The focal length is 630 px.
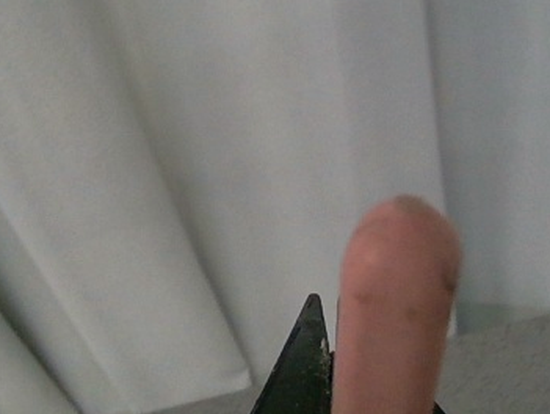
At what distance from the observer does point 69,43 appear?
0.972ft

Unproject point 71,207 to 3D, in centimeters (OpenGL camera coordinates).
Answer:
(-11.4, 0.0, -34.7)

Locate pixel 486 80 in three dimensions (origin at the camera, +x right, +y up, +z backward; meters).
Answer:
(0.135, 0.081, -0.396)

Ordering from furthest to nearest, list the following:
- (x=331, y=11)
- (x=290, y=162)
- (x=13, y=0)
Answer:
1. (x=290, y=162)
2. (x=331, y=11)
3. (x=13, y=0)

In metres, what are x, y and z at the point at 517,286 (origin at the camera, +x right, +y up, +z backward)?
(0.200, -0.065, -0.522)

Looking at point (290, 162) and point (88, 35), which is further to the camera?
point (290, 162)

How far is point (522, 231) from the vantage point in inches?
18.75

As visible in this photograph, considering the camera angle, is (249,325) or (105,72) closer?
(105,72)

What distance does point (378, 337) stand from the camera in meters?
0.06

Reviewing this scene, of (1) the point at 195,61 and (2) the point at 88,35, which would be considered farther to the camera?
(1) the point at 195,61

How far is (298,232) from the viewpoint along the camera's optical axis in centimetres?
42.1

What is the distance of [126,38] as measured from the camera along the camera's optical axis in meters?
0.33

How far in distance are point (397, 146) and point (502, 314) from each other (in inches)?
9.28

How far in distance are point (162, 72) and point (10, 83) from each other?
0.09m

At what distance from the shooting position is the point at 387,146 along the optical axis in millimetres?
369

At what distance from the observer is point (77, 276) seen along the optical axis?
0.38 meters

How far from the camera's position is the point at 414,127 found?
1.221 feet

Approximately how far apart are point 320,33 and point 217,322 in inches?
9.28

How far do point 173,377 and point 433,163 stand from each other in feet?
0.83

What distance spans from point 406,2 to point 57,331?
0.33m

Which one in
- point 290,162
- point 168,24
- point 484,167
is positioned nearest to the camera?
point 168,24

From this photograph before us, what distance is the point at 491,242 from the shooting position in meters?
0.50

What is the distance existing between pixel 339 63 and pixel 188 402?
0.32 meters
